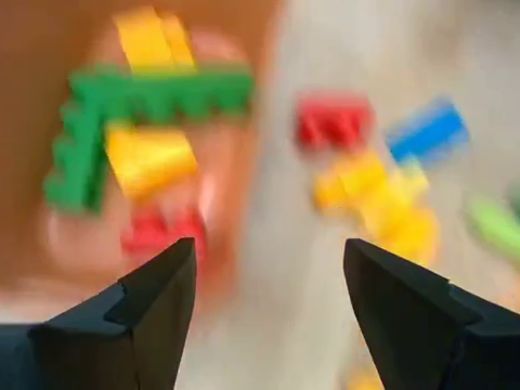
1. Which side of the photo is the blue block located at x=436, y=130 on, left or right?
right
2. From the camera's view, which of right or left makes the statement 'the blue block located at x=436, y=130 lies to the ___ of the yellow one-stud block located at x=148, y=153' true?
right
